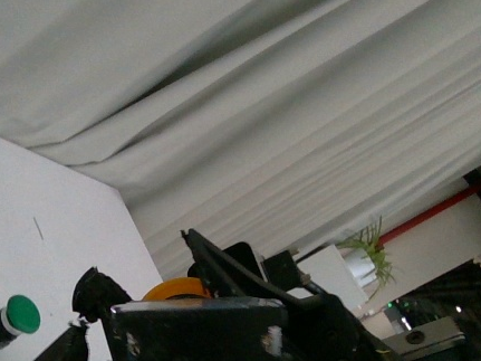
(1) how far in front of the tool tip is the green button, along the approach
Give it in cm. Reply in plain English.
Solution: That'd be 23.3 cm.
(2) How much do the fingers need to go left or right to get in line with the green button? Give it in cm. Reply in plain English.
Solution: 14.4 cm left, approximately.
